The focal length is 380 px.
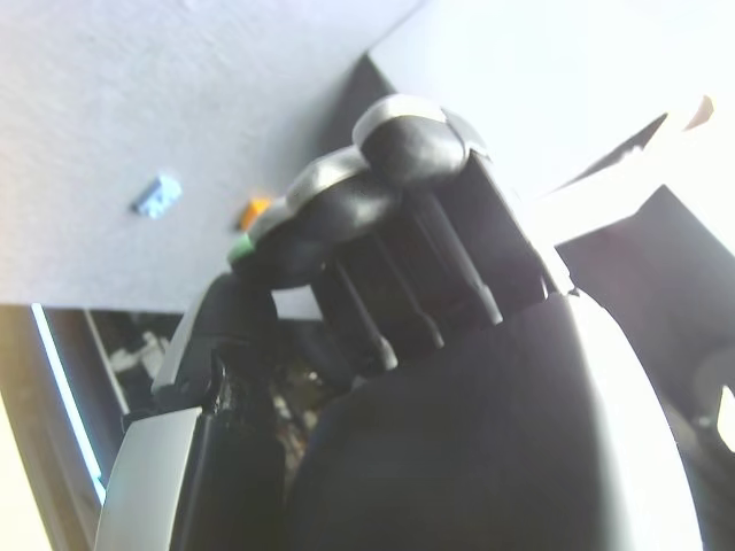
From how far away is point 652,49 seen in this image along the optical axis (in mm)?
222

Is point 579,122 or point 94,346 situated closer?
point 579,122

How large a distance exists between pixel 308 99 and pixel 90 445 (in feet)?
1.75

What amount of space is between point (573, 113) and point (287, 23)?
18.5 cm

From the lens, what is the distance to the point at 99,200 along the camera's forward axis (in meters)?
0.27

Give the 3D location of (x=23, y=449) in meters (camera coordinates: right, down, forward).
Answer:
(-0.438, 0.185, 0.434)

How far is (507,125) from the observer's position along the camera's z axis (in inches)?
9.50

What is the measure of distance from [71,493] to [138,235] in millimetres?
365

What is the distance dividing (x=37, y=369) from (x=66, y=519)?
0.662 feet

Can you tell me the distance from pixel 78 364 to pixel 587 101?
2.299ft

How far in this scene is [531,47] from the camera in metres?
0.24

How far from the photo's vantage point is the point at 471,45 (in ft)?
0.84

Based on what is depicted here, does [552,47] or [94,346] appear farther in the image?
[94,346]

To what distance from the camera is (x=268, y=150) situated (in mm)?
317

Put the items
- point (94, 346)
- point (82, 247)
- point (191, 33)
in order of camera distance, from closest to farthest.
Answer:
point (191, 33), point (82, 247), point (94, 346)

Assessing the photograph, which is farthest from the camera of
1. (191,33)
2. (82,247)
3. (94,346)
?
(94,346)

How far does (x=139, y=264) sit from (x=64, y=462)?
317 mm

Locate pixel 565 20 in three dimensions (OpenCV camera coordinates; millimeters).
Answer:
(110, -175, 239)

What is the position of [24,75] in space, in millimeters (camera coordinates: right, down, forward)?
(-186, -110, 183)

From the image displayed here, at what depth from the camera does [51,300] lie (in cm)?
32.7

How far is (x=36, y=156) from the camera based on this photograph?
0.22m

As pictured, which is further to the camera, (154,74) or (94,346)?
(94,346)

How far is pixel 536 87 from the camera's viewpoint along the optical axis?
23.8cm
